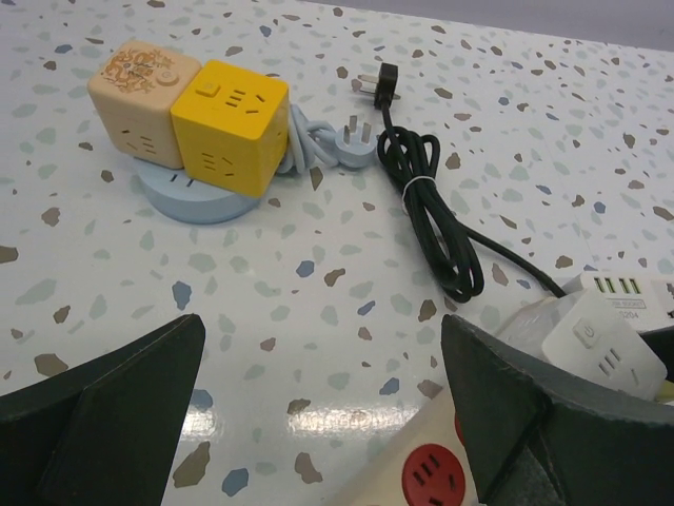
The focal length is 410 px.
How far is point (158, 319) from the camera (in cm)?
27.0
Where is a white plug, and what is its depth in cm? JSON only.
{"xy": [574, 331], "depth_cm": 20.4}
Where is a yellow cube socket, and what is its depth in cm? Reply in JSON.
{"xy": [230, 115], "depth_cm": 25.3}
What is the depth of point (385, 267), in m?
0.319
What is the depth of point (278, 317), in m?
0.284
